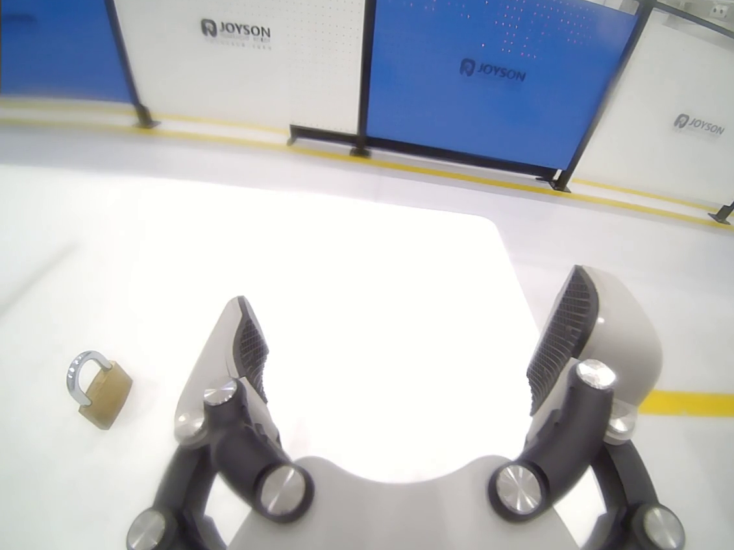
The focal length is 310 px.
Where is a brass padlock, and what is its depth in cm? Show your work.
Pixel: (108, 391)
Endpoints: (79, 412), (112, 361)
Apparent span = √((112 - 79)² + (412 - 361)²) = 61 px
True span ≈ 4.2 cm
Depth = focal length × true span / apparent span = 310 × 4.2 / 61 = 21.3 cm
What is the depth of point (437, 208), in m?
1.824
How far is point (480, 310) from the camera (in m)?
0.395
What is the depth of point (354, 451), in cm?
25.7
